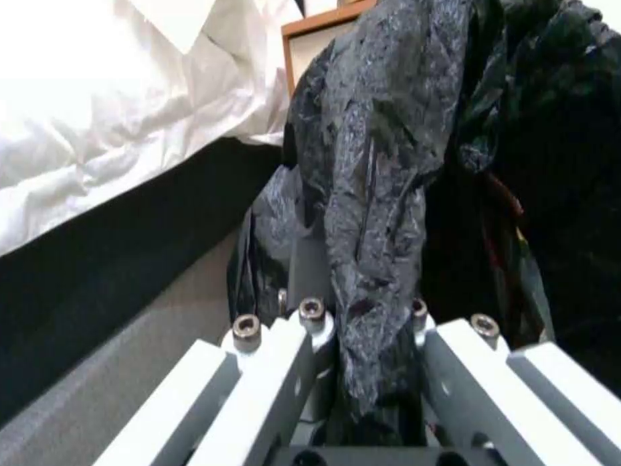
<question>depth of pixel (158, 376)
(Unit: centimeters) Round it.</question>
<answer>Roughly 44cm.</answer>
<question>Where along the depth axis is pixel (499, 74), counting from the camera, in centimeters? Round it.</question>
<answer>Depth: 14cm.</answer>
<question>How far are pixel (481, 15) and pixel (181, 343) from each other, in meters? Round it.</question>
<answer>Roughly 0.48m in a straight line.</answer>
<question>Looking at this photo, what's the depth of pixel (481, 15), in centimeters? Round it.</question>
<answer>13cm from the camera.</answer>
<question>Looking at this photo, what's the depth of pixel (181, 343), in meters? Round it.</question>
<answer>About 0.49m.</answer>
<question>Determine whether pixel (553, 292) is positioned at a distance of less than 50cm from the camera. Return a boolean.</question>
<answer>true</answer>
